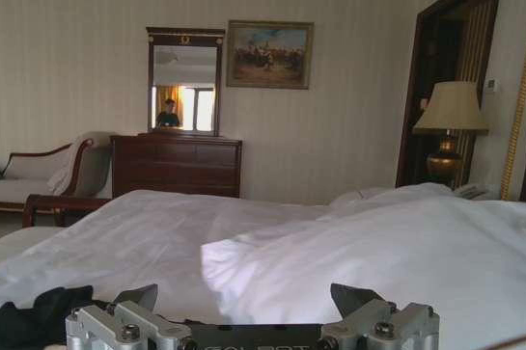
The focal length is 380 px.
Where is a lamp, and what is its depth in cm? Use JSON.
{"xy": [453, 110], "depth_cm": 226.9}
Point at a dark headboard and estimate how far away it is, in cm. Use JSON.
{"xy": [151, 161], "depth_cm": 331.7}
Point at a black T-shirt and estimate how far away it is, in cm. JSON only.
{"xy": [166, 120], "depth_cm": 366.7}
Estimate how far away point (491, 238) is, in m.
0.361
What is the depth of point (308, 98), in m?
3.596
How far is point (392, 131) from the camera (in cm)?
360.5
